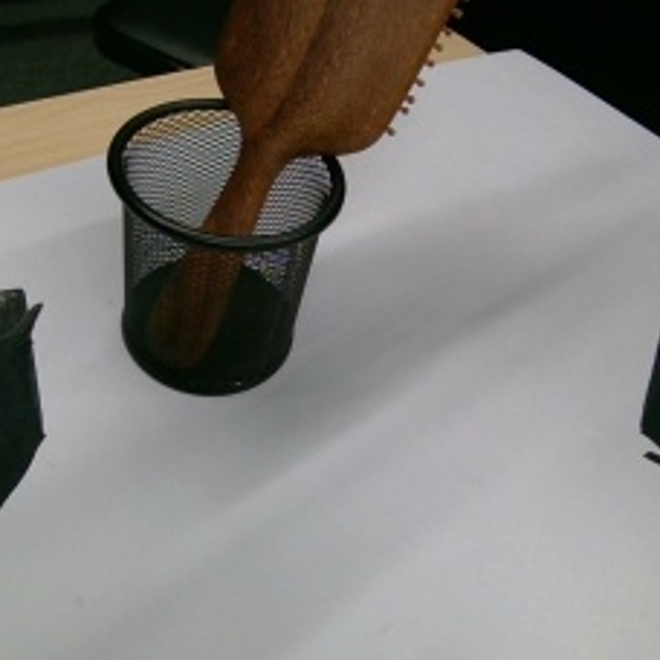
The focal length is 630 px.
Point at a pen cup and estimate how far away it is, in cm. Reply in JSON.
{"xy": [209, 345], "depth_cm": 26.2}
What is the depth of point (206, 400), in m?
0.283
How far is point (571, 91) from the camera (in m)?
0.558
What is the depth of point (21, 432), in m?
0.083
